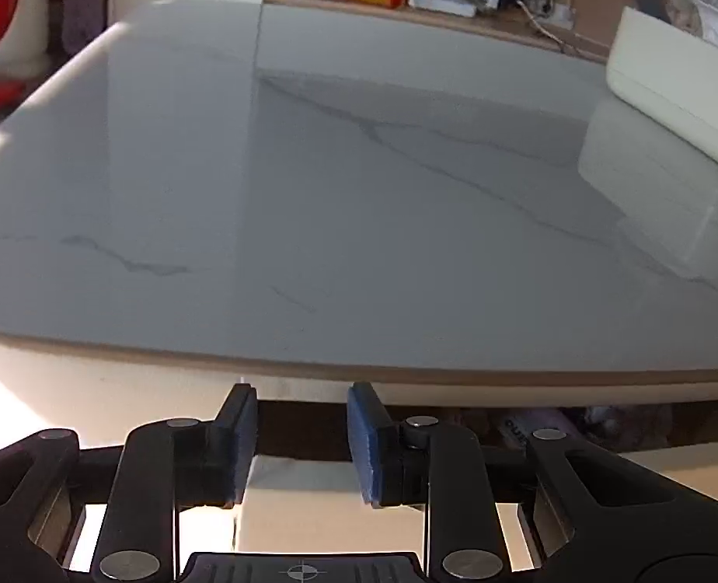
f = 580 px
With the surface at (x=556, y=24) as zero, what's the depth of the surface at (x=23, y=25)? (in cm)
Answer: -44.5 cm.
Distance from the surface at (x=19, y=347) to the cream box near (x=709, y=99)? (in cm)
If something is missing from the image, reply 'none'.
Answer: 56.2 cm.
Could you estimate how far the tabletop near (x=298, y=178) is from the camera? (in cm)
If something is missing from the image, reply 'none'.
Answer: 28.3 cm.
